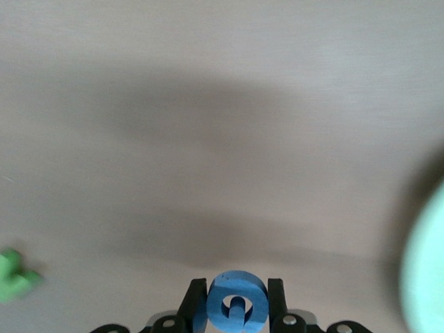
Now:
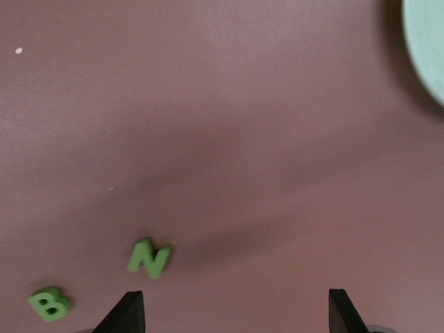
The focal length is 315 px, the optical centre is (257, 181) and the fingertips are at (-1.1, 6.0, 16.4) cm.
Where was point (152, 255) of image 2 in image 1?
[9, 275]
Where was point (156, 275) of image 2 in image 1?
[3, 299]
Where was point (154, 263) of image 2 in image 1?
[8, 285]
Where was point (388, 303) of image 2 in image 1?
out of view
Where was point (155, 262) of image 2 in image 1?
[10, 285]
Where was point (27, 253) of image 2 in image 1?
out of view
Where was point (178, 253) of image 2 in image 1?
[47, 287]
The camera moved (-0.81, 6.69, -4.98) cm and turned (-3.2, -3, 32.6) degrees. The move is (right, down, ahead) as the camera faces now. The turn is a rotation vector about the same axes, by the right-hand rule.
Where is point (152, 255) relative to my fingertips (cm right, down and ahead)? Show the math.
Match in image 1: (9, 275)
Lens distortion: small
Without the rotation = (9, 275) rotated by (3.2, 3, -32.6) degrees = (118, 361)
Shift in y = 361 - 255 = 106 px
Pixels from centre = 361 - 181 = 180 px
Depth = (focal length * move down - pixels from centre * move ahead) / shift = (315 * 6.69 - 180 * (-4.98)) / 106 = (2107.35 - (-896.4)) / 106 = 3003.75 / 106 = 28.3 cm
Right of the camera = (x - centre x) * depth / focal length = (152 - 257) * 28.3 / 315 = -9.4 cm
Down from the camera = (y - centre y) * depth / focal length = (255 - 181) * 28.3 / 315 = 6.6 cm
Offset = (right, down, depth) - fingertips = (-9.4, 6.6, 28.3) - (-1.1, 6.0, 16.4) = (-8.3, 0.6, 11.9) cm
Would the fingertips close on that exact spot? no
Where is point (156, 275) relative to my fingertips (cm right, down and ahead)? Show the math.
Match in image 1: (3, 299)
Lens distortion: small
Without the rotation = (3, 299) rotated by (3.2, 3, -32.6) degrees = (126, 383)
Shift in y = 383 - 275 = 108 px
Pixels from centre = 383 - 181 = 202 px
Depth = (focal length * move down - pixels from centre * move ahead) / shift = (315 * 6.69 - 202 * (-4.98)) / 108 = (2107.35 - (-1005.96)) / 108 = 3113.31 / 108 = 28.8 cm
Right of the camera ~ -9.3 cm
Down from the camera ~ 8.8 cm
Offset = (right, down, depth) - fingertips = (-9.3, 8.8, 28.8) - (-1.1, 6.0, 16.4) = (-8.2, 2.8, 12.4) cm
Would the fingertips close on that exact spot? no
